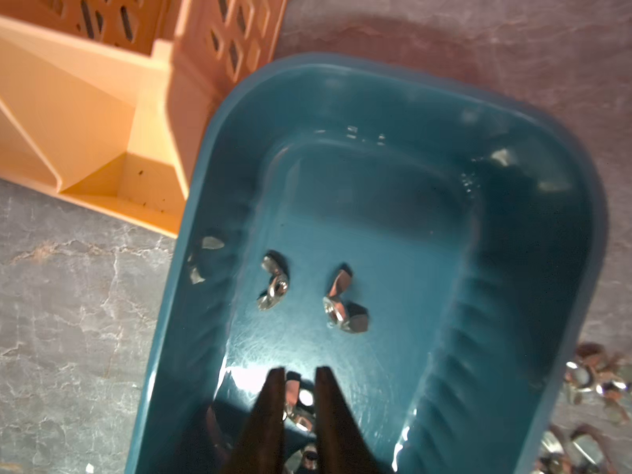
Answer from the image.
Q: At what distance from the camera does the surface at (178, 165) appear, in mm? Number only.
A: 107
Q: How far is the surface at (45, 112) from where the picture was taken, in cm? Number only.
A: 12.1
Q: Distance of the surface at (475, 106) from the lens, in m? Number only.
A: 0.112
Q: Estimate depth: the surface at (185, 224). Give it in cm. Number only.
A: 11.7
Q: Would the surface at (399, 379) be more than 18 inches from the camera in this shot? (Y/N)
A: N
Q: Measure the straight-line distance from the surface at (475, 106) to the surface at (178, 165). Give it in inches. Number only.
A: 4.9
